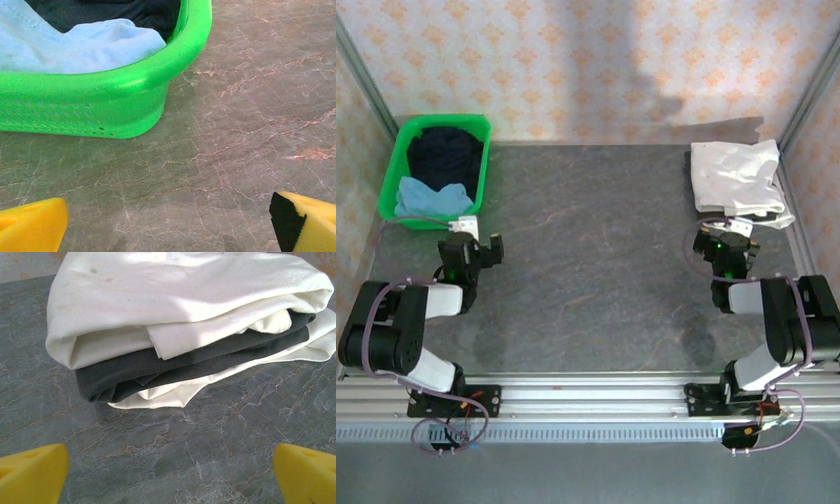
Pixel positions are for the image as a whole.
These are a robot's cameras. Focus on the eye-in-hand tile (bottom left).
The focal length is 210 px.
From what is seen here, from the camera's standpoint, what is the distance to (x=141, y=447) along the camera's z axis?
0.158 metres

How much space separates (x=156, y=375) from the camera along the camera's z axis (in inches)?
6.19

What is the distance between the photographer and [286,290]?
0.155 m

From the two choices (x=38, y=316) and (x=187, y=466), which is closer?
(x=187, y=466)

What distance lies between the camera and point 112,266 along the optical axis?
198 mm

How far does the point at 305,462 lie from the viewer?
0.073 meters

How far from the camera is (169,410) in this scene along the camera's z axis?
0.580 feet

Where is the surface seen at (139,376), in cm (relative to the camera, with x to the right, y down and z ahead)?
(-2.2, 0.0, 14.8)

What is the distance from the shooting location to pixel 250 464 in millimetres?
147

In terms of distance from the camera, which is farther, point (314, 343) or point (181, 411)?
point (314, 343)

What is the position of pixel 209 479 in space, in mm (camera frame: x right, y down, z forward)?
(27, 71, 142)

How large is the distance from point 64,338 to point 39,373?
0.102 meters

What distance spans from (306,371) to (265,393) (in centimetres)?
5.3

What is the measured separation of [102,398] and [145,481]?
2.64 inches

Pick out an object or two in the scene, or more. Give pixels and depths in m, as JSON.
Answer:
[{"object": "dark grey t-shirt", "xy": [173, 367], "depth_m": 0.154}, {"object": "off-white t-shirt", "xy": [173, 289], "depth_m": 0.170}]

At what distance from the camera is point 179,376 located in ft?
0.539

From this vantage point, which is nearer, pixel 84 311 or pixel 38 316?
pixel 84 311

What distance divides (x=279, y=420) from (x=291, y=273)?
0.120 meters
